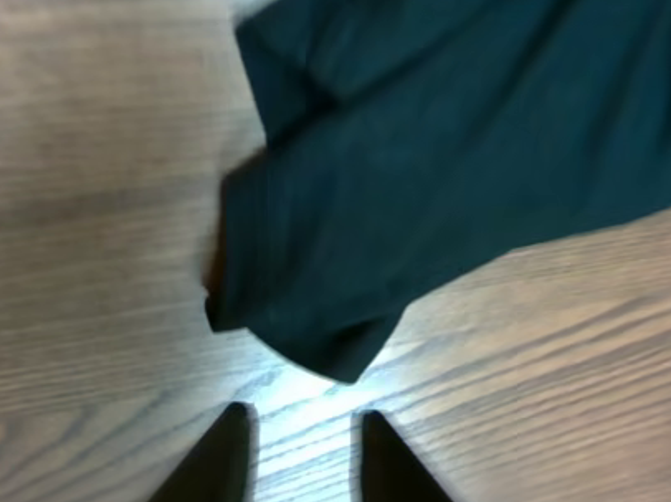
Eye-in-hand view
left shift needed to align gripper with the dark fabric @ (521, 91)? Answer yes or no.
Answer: No
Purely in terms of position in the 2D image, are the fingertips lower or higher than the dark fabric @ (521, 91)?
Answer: Lower.
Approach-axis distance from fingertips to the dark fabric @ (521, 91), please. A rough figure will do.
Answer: 0.13 m forward.
